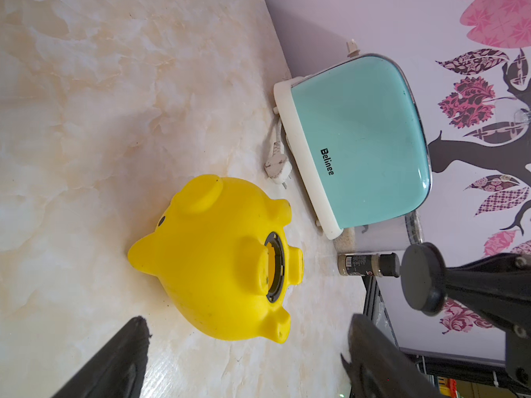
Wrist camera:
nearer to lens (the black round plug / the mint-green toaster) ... black round plug
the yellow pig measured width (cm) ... 11
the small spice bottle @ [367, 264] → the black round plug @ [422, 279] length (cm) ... 40
